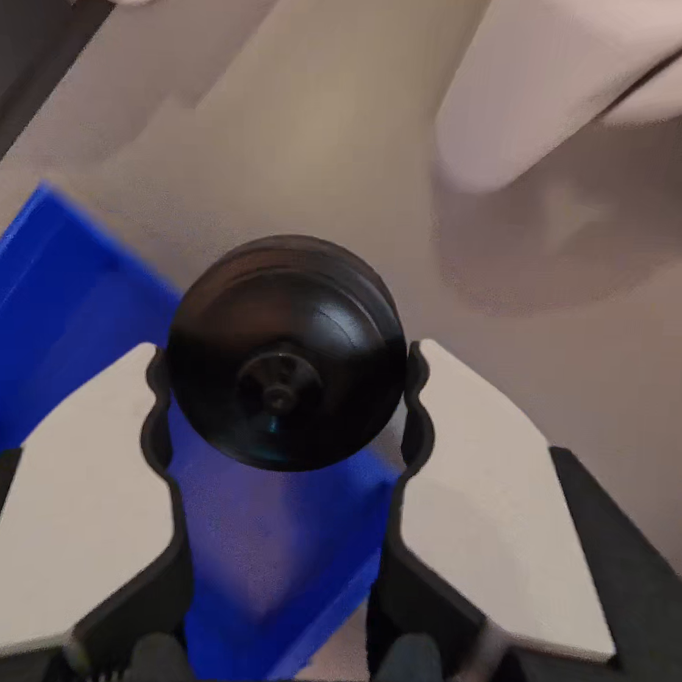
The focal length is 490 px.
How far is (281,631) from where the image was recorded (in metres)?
0.340

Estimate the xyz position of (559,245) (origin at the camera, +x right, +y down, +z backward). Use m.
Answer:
(0.145, -0.062, -0.358)

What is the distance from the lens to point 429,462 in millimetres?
86

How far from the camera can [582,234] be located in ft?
1.176

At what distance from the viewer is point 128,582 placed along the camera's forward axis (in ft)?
0.200

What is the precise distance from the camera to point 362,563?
1.029 ft

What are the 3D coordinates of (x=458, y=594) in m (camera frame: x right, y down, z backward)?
(0.015, 0.034, -0.064)

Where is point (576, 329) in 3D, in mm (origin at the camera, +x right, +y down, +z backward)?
(159, -6, -360)

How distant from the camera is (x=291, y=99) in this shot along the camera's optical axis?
34.8 cm

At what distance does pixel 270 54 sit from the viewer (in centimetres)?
34.7

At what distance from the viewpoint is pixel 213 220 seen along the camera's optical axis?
348 mm

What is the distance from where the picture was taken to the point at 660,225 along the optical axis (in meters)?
0.360
